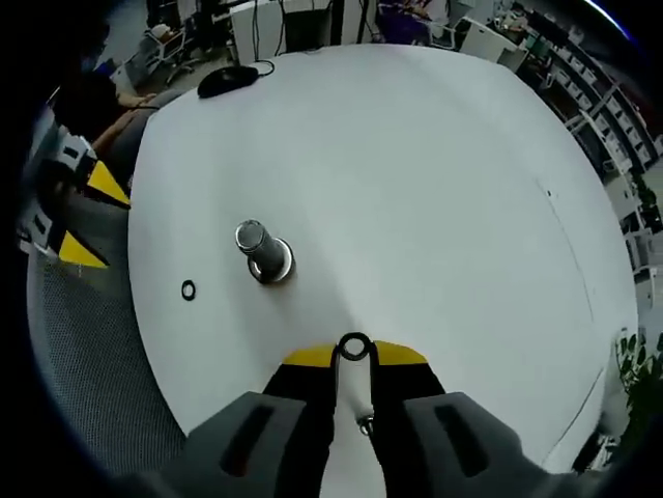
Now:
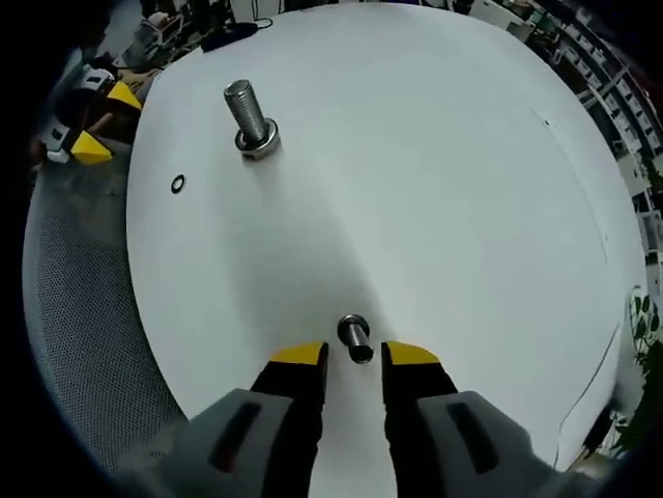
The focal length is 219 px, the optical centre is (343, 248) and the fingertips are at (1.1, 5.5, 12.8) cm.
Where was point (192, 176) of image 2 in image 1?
[203, 284]
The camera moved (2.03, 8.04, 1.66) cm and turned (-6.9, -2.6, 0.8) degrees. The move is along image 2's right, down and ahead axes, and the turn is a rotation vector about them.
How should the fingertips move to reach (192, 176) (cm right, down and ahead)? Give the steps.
Same point in image 1: (203, 284)
Lens distortion: too large to triangulate
Depth ≈ 16.0 cm
Right of the camera ≈ -14.0 cm
Down from the camera ≈ -6.6 cm
Offset = (right, down, depth) - fingertips = (-14.0, -6.6, 16.0) - (1.1, 5.5, 12.8) = (-15.1, -12.1, 3.2) cm
Between the fingers? no
